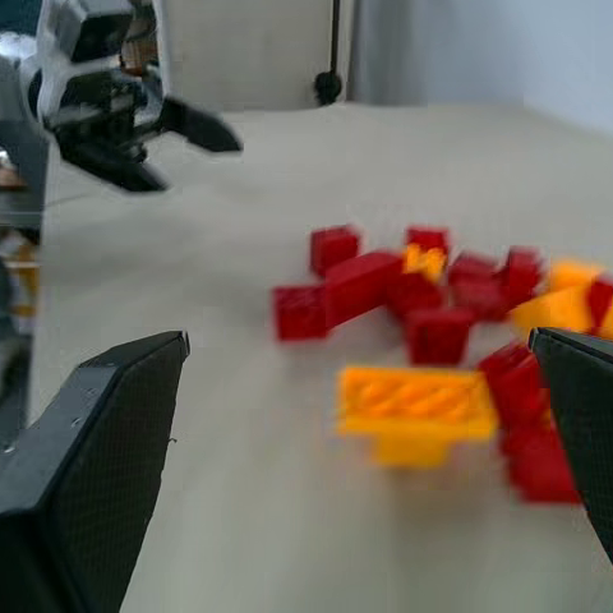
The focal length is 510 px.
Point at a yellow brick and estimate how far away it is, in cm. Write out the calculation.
Position in the image: (560, 309)
Edge pixels: (511, 320), (588, 307)
Apparent span = √((588 - 511)² + (320 - 307)²) = 78 px
True span ≈ 4.2 cm
Distance from the camera = focal length · true span / apparent span = 510 · 4.2 / 78 = 27.5 cm
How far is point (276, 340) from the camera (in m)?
0.291
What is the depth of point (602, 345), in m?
0.087
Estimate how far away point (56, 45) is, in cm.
28.4
